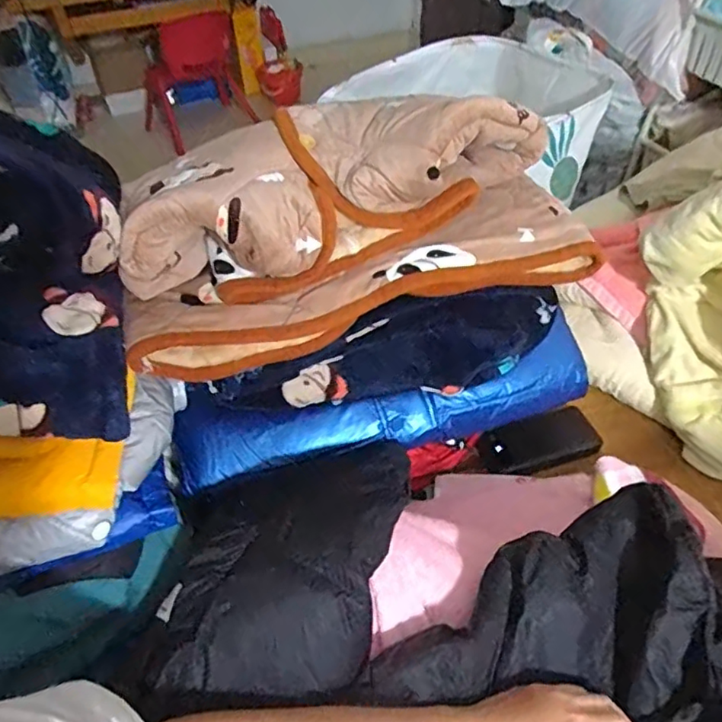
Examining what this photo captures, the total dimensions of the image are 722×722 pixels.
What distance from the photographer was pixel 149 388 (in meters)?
0.540

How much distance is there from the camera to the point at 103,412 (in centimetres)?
41.4

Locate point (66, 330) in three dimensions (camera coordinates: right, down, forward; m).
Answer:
(-0.223, -0.023, 0.441)

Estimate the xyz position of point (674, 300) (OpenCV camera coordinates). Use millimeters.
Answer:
(443, -86, 821)

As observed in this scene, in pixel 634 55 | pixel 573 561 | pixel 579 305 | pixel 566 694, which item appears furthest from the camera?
pixel 634 55

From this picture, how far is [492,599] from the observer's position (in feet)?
1.571

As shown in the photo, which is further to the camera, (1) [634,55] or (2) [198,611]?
(1) [634,55]

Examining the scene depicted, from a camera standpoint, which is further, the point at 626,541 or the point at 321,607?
the point at 626,541

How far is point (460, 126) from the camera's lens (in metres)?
0.488

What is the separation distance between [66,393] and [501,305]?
0.420 meters

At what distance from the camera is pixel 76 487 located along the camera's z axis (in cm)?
43.0

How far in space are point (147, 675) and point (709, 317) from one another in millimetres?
774

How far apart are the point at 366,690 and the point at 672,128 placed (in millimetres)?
1422

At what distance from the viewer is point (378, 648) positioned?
1.549ft

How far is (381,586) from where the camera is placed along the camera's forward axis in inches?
19.06

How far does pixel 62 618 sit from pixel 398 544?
0.299m

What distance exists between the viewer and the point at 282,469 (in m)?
0.625

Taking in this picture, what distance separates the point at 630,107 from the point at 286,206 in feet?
4.148

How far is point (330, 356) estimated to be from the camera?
0.599 metres

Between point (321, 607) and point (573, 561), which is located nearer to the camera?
point (321, 607)

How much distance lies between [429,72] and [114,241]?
3.428 ft

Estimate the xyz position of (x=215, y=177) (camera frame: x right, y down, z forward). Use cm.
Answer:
(-12.5, -15.9, 50.1)

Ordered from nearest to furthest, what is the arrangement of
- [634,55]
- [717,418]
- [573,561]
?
[573,561]
[717,418]
[634,55]
